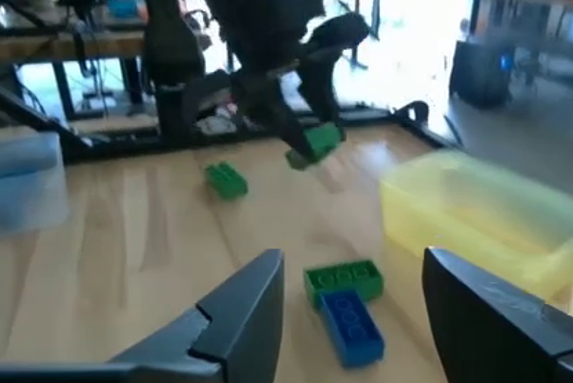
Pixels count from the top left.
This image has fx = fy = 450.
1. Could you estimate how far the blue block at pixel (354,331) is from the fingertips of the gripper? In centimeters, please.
About 24.1 centimeters
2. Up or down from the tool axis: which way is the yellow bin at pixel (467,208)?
Down
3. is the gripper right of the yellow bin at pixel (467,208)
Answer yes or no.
No
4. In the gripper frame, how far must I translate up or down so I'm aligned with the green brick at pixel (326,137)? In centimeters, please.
3.7 centimeters down
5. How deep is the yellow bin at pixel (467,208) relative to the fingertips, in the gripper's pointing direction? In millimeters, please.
About 389 millimeters
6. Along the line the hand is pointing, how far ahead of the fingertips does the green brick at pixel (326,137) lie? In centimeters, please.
About 29.9 centimeters
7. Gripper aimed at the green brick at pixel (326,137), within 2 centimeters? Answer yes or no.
No
